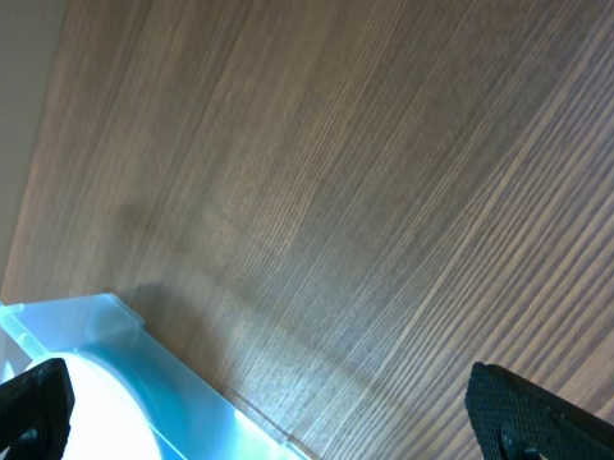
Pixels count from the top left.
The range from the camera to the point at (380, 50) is 32.7 centimetres.
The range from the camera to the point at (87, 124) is 47.1 centimetres.
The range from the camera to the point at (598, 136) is 27.6 centimetres.
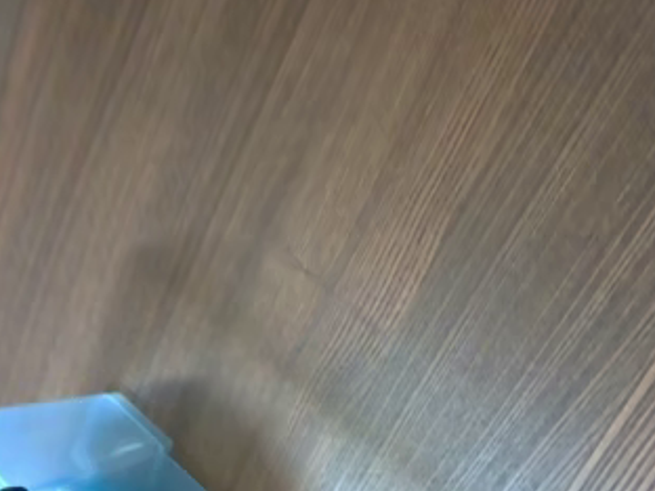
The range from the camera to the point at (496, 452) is 34.5 centimetres.
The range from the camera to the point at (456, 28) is 35.0 centimetres.
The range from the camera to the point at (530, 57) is 33.0 centimetres.
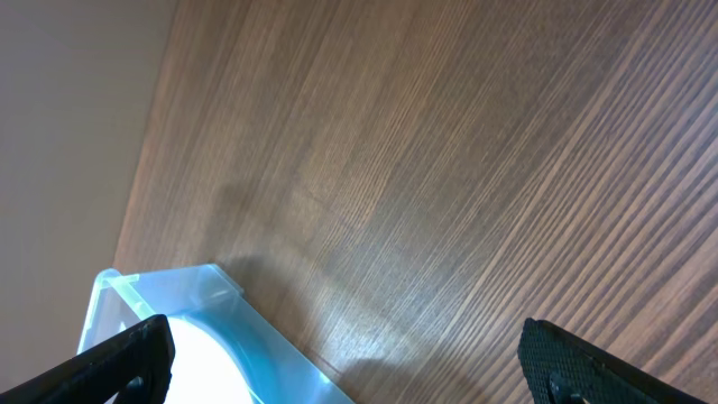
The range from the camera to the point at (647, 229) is 26.5 centimetres.
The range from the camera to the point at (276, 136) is 42.4 centimetres.
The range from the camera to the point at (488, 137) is 31.3 centimetres.
